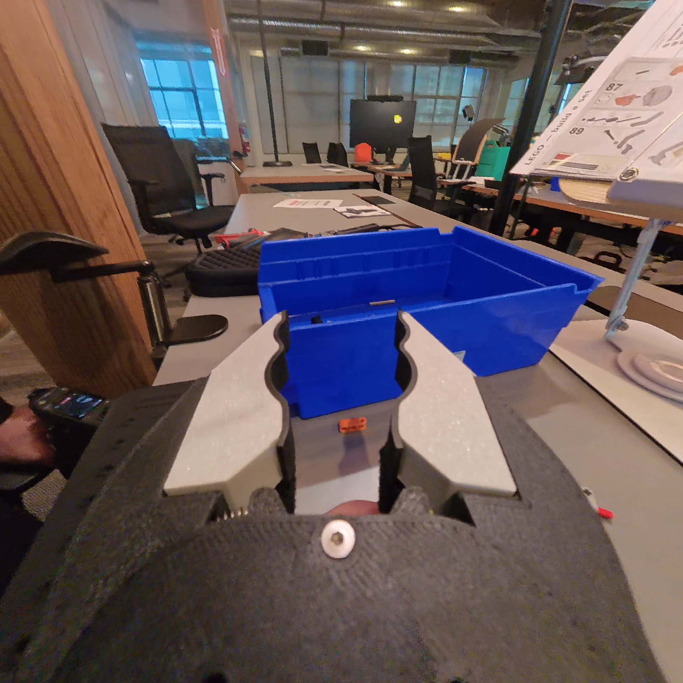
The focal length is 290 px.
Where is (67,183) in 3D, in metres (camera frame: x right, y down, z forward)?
(-0.381, -0.220, 0.399)

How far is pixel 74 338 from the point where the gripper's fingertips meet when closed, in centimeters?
58.3

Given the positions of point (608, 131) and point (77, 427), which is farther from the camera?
point (77, 427)

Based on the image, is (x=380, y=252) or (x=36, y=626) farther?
(x=380, y=252)

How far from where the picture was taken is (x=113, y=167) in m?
3.171

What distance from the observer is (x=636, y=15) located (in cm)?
430.2

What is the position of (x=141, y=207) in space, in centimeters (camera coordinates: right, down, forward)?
(-134.4, -89.9, 192.8)

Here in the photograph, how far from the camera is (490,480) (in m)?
0.063

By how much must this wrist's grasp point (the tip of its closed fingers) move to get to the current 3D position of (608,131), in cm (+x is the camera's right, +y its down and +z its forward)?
(26.5, -19.4, 13.3)

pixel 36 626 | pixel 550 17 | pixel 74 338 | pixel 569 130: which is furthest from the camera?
pixel 550 17

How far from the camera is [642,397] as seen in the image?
10.56 inches

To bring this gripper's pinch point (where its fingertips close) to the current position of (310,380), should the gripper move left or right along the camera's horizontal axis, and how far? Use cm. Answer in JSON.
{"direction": "left", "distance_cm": 2.5}

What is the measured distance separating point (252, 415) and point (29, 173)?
543 millimetres

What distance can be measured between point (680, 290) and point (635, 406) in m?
2.562

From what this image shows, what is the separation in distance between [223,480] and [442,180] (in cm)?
314.4

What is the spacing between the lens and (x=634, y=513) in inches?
7.43

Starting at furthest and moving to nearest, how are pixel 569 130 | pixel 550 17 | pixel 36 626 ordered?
pixel 550 17
pixel 569 130
pixel 36 626

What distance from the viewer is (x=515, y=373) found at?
11.96 inches

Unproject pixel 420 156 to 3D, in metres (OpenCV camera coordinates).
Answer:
(0.660, -1.550, 2.399)

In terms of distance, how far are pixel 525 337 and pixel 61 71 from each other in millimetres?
707

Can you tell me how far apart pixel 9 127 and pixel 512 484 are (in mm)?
603

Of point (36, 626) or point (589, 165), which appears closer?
point (36, 626)

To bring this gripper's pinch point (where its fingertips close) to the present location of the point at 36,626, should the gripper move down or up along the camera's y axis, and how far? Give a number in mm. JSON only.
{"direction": "down", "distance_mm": 145}

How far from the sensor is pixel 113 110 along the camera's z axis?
3.397 m

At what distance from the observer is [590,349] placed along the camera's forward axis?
0.331 m

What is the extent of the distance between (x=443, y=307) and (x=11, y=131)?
1.812 ft

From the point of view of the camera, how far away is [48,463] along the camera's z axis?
35.9 cm
